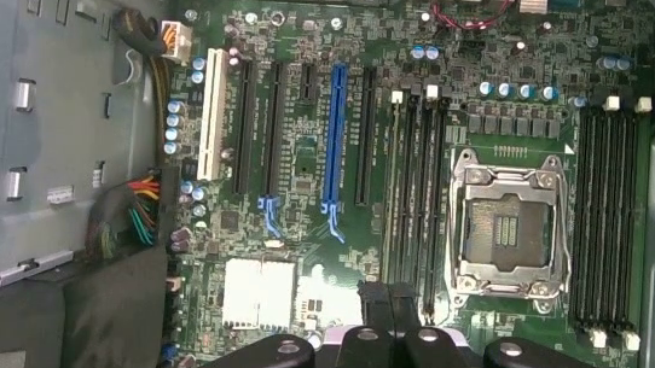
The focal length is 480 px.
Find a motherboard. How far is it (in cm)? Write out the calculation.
Pixel: (353, 145)
Endpoints: (181, 165), (646, 183)
Size in the image = √((646 − 181)² + (183 − 165)²) = 465 px
Physical size ≈ 30.7 cm
Distance = focal length × physical size / size in the image = 480 × 30.7 / 465 = 31.7 cm
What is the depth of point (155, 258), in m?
0.279
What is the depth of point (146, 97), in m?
0.310
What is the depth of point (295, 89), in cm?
32.1
